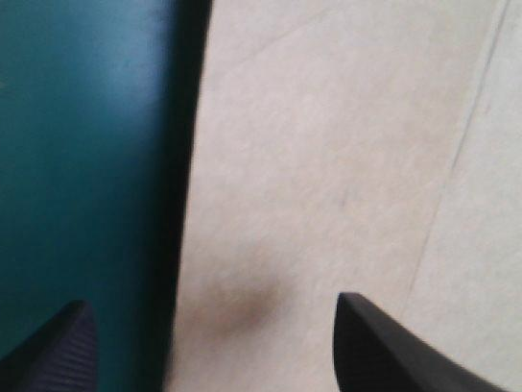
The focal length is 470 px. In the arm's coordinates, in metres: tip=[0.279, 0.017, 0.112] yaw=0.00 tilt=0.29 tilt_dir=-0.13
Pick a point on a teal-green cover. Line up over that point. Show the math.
Teal-green cover: pixel (52, 108)
Spot straight below the gripper: (193, 283)
Offset right in the image ≈ -0.032 m
Offset up in the image ≈ 0.051 m
Image right, in the arm's axes = (cos(yaw), sin(yaw)) = (cos(0.00), sin(0.00)) = (1.000, 0.000)
Image up, in the arm's axes = (-sin(yaw), cos(yaw)) = (0.000, 1.000)
Move = offset right * image right + offset up * image up = -0.032 * (1.000, 0.000) + 0.051 * (0.000, 1.000) = (-0.032, 0.051) m
Target = tip + move = (0.279, 0.017) + (-0.032, 0.051) = (0.247, 0.068) m
Distance to move = sqrt((-0.032)^2 + 0.051^2) = 0.060 m
Already lined up (within 0.02 m)? 0.060 >= 0.02, so no
